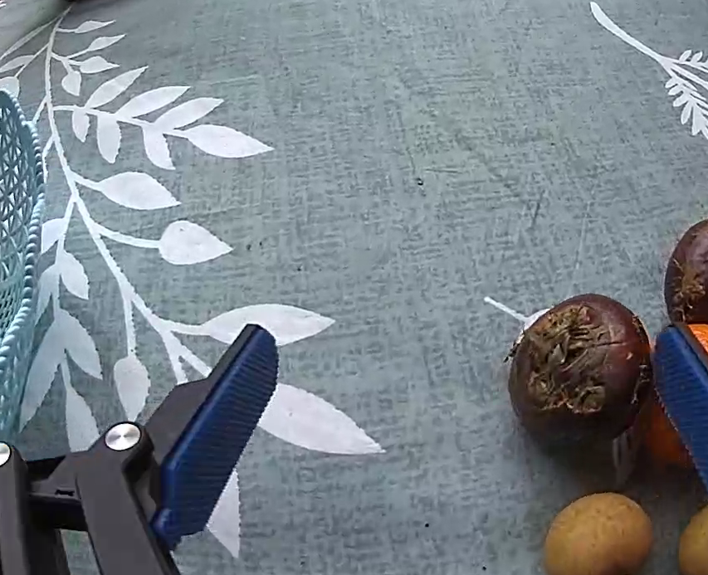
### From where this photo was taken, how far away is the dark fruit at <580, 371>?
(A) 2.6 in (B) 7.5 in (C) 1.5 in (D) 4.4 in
D

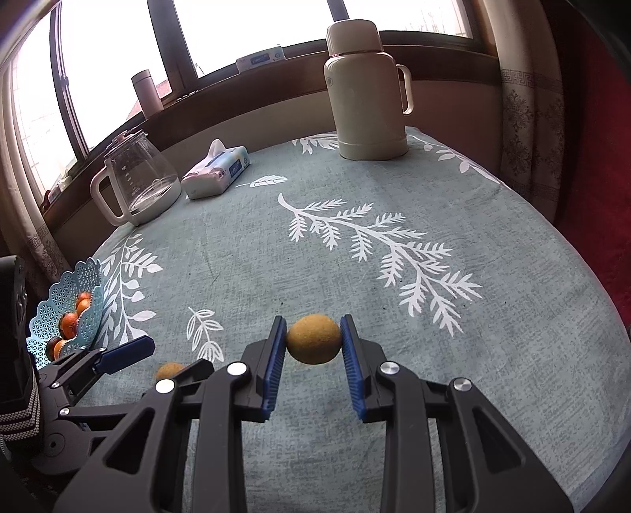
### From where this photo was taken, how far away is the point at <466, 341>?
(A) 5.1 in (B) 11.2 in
A

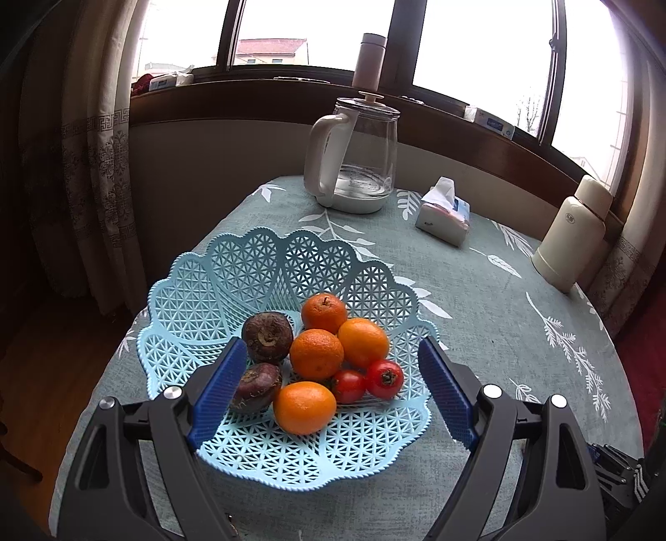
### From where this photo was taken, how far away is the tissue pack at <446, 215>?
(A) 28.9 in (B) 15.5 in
B

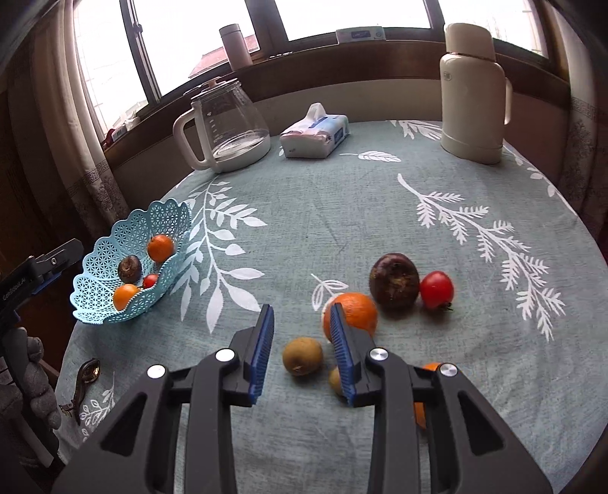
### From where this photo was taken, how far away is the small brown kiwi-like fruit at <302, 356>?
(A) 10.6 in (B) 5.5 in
B

